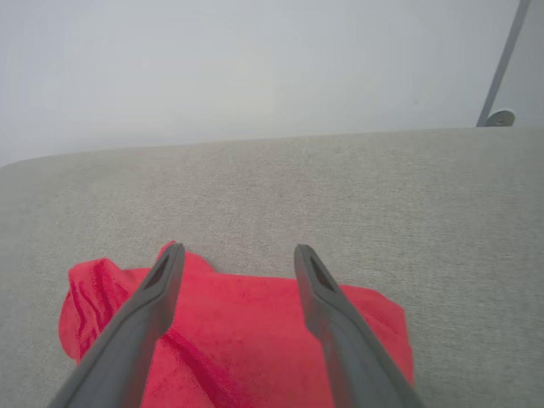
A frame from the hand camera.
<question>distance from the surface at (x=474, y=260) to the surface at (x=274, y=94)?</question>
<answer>about 43.2 centimetres</answer>
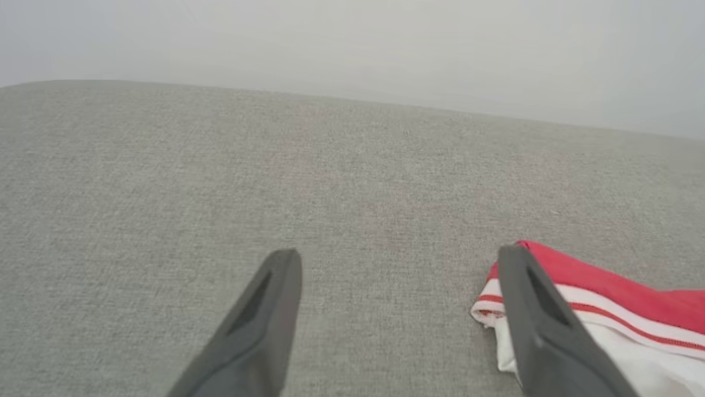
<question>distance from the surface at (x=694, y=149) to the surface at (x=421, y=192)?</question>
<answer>about 28.2 centimetres</answer>
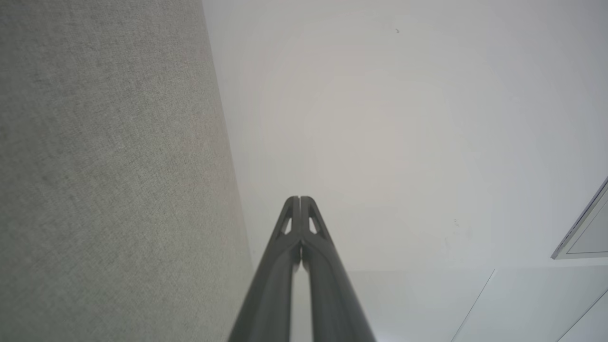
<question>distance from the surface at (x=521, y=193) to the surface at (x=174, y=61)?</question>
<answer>about 82.2 centimetres</answer>
